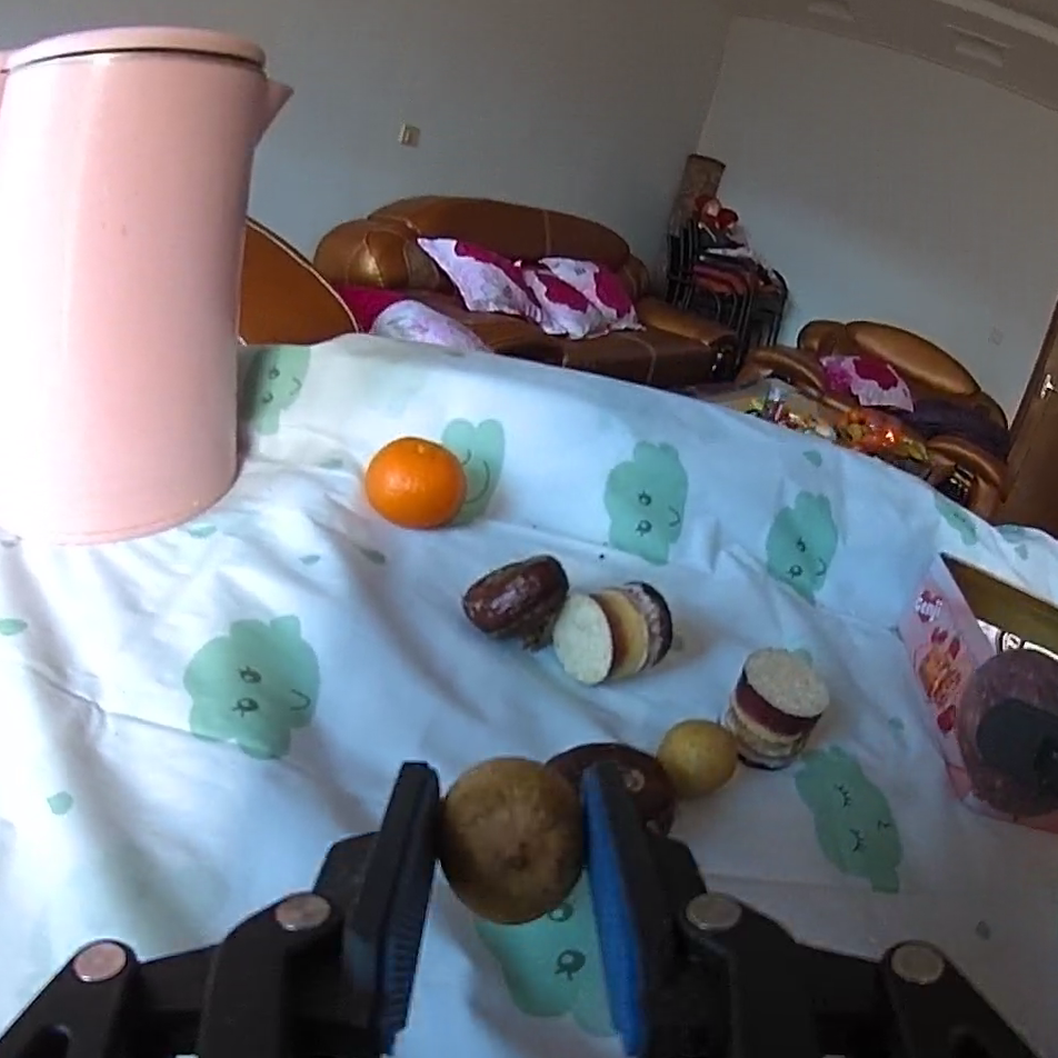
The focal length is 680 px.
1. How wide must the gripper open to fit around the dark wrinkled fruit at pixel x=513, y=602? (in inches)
1.2
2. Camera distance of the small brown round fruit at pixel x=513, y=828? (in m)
0.105
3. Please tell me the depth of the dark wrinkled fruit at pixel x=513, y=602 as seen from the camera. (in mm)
239
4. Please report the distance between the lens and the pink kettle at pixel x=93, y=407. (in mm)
227
